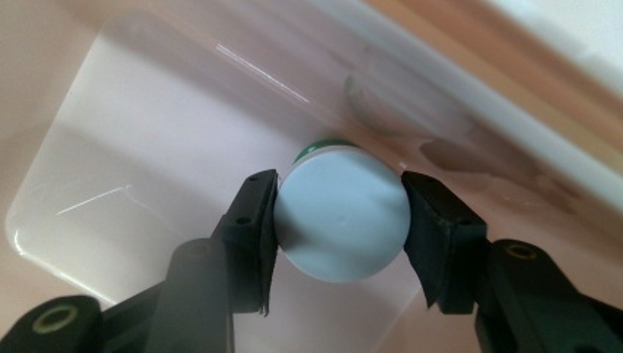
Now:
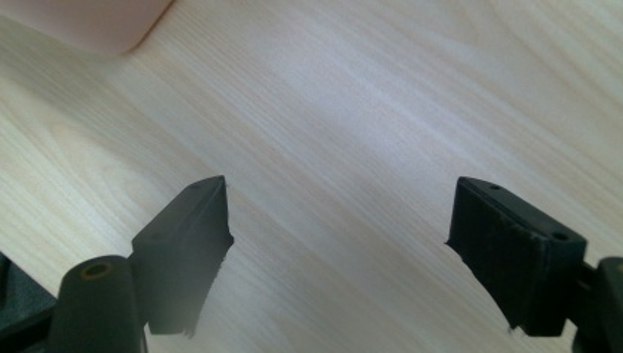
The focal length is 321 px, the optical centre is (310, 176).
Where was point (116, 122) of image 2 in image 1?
out of view
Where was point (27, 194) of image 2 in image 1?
out of view
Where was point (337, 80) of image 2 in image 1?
out of view
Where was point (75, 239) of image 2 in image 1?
out of view
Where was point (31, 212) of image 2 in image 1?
out of view
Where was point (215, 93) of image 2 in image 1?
out of view
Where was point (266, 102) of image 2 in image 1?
out of view
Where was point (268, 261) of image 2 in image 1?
out of view
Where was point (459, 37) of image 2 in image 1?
out of view
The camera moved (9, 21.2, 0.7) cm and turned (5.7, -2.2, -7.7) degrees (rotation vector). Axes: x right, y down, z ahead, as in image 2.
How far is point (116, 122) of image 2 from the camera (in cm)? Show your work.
Match in image 1: out of view, so can't triangulate
Depth by eye ≈ 16.6 cm
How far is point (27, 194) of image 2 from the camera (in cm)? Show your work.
Match in image 1: out of view, so can't triangulate
Depth by eye ≈ 17.0 cm
